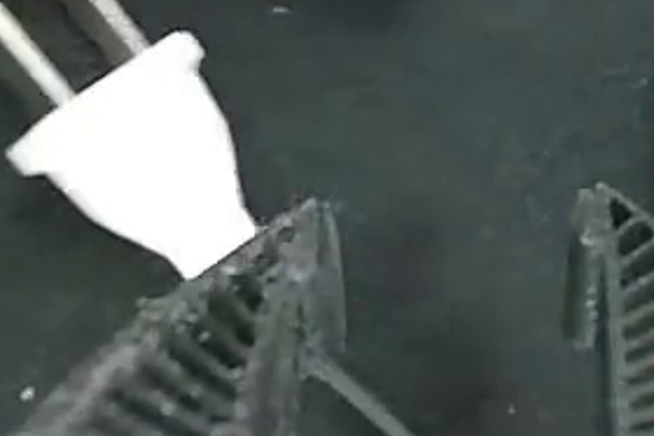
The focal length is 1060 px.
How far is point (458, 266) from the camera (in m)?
0.15
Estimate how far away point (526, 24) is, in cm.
14.9
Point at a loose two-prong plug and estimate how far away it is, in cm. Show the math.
Pixel: (136, 152)
Edge pixels: (9, 157), (208, 91)
Apparent size = sqrt((208 - 9)^2 + (157 - 91)^2) = 210 px
Actual size ≈ 2.6 cm
Distance = focal length * actual size / apparent size = 1060 * 2.6 / 210 = 13.1 cm
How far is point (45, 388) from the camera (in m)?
0.14
